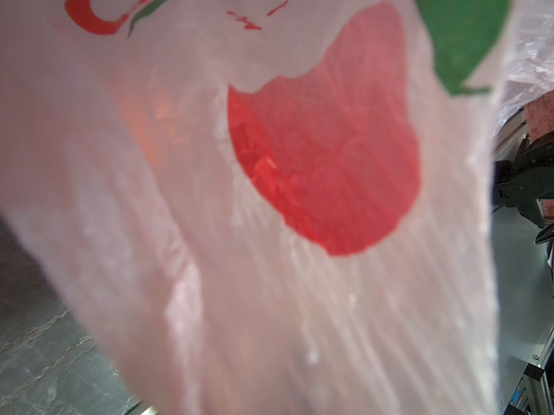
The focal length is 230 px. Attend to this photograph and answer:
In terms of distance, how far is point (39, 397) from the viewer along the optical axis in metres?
0.168

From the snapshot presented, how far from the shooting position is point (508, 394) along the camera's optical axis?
1.560ft

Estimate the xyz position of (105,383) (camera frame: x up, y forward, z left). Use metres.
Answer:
(-0.126, 0.184, 0.132)

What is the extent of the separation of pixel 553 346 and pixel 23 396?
3.295 ft

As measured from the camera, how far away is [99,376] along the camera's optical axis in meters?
0.182

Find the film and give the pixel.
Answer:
[277, 251]

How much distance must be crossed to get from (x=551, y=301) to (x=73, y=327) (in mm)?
947

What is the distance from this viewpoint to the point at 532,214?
1.021 feet

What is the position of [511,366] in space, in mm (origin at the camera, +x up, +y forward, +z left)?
(-314, 482, -496)

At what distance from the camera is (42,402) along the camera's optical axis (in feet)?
0.552

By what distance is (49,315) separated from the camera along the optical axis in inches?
6.67

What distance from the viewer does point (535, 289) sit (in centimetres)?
53.2

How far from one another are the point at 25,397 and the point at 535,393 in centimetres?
86.3

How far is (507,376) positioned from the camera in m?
0.474

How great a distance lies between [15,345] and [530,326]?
85.7 centimetres
